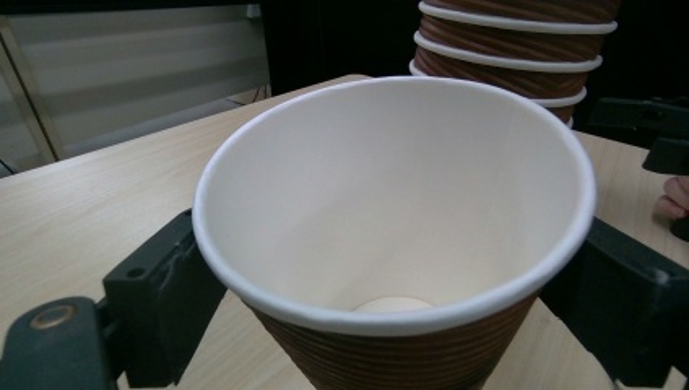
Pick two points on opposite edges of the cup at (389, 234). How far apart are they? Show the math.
True size ≈ 7.1 cm
Endpoints: (195, 234), (585, 234)
Size in pixels = 585 - 195 = 390 px
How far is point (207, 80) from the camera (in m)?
1.534
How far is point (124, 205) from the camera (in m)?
0.311
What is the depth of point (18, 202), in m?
0.305
